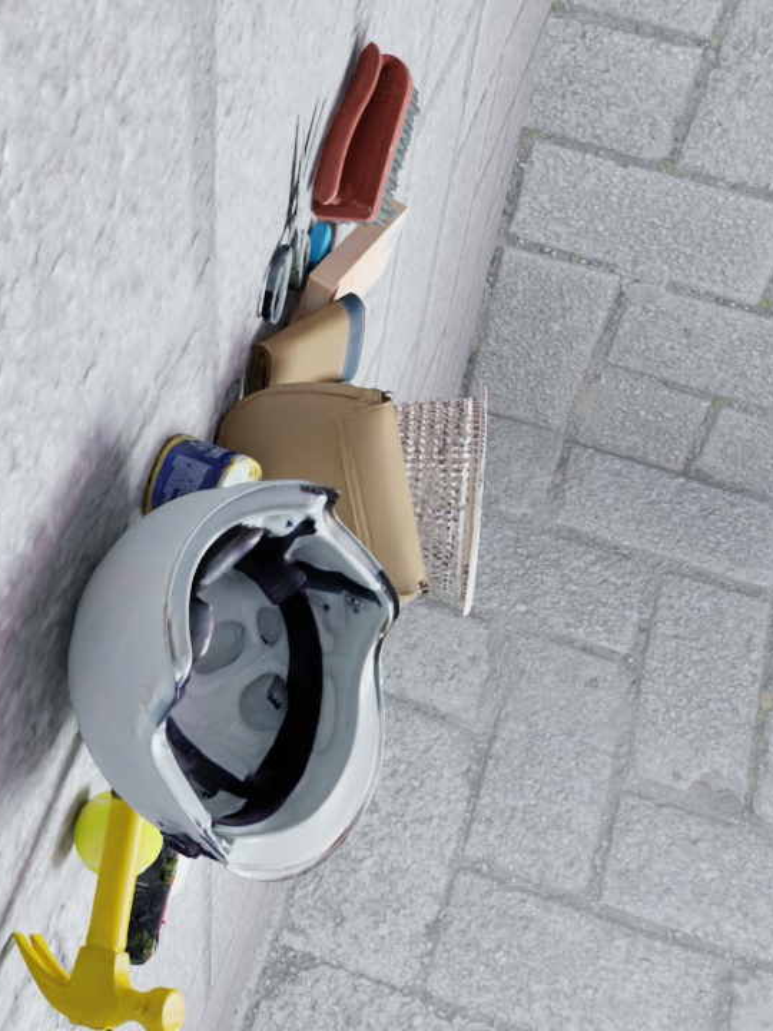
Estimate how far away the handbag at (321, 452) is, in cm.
104.4
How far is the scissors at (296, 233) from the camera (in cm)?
103.2
